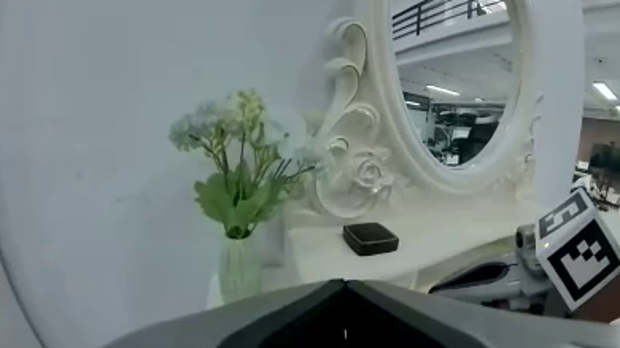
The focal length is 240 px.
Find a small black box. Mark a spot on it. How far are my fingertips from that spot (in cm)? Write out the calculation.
Where the fingertips would meet: pixel (362, 275), depth ≈ 11.0 cm
Small black box: pixel (368, 240), depth ≈ 32.4 cm
Ahead = object depth − fingertip depth = 32.4 − 11.0 = 21.4 cm
Right of the fingertips ≈ 2.2 cm
Down from the fingertips ≈ 5.2 cm
Distance = √(ahead² + right² + down²) = √(21.4² + 2.2² + 5.2²) = 22.1 cm
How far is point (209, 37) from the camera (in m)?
0.318
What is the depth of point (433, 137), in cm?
49.7
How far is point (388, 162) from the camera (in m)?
0.420
